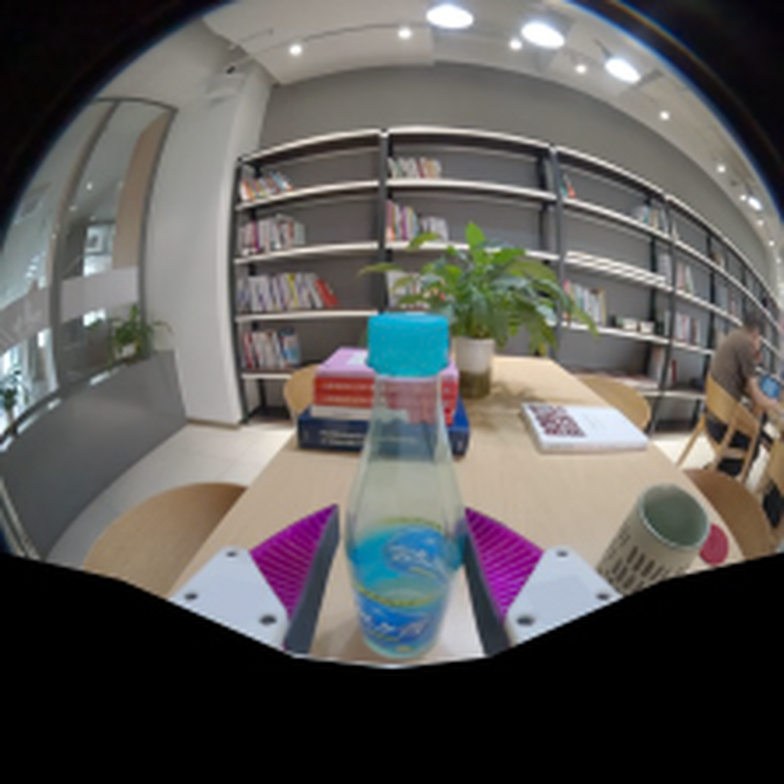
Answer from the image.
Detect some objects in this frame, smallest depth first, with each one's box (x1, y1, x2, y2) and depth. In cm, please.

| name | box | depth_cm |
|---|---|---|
| dark blue book | [298, 399, 469, 455] | 44.4 |
| white book | [522, 402, 648, 452] | 46.8 |
| green potted plant | [360, 224, 598, 399] | 52.5 |
| wooden chair | [578, 374, 651, 430] | 75.2 |
| wooden chair | [284, 364, 318, 420] | 78.6 |

